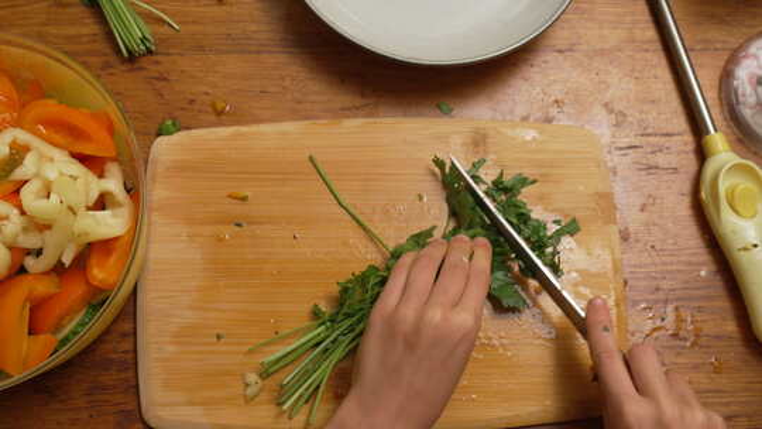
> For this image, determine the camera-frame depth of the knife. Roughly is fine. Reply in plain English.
63 cm.
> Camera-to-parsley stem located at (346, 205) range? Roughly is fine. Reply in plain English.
66 cm from the camera.
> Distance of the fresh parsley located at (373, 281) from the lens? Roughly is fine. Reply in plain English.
Somewhere near 63 cm.
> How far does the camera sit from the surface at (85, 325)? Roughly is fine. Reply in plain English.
Roughly 60 cm from the viewpoint.
